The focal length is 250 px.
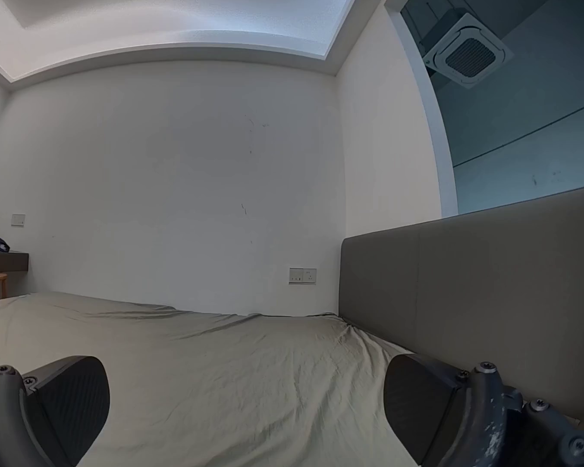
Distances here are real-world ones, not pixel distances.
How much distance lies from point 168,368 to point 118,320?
560 millimetres

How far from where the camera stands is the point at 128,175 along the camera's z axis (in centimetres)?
133.1

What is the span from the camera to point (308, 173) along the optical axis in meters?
1.63

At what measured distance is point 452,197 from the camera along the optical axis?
34.29 inches

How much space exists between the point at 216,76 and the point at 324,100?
0.85 m

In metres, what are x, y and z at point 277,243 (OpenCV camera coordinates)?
(-0.092, 0.065, 1.529)

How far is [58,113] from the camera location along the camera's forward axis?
1194 mm

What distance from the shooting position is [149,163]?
137.5cm

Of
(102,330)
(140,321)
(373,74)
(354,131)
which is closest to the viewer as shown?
(102,330)

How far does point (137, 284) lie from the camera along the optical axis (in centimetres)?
128.6

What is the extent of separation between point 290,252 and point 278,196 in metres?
0.37

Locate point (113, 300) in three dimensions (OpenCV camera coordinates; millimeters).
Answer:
(-1119, 434, 1227)

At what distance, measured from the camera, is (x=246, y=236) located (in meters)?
1.49

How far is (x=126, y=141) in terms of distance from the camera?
1343mm

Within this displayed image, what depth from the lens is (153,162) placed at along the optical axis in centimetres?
138.3

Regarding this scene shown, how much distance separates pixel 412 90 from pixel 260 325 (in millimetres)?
1389

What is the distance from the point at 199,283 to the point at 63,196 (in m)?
1.20

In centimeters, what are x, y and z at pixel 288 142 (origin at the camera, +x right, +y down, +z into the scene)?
(-1.1, -63.1, 162.4)

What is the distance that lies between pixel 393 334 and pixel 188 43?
2.25m

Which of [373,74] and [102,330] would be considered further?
[373,74]

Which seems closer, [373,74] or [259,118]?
[373,74]

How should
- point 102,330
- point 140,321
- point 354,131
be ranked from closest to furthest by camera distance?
point 102,330 < point 140,321 < point 354,131
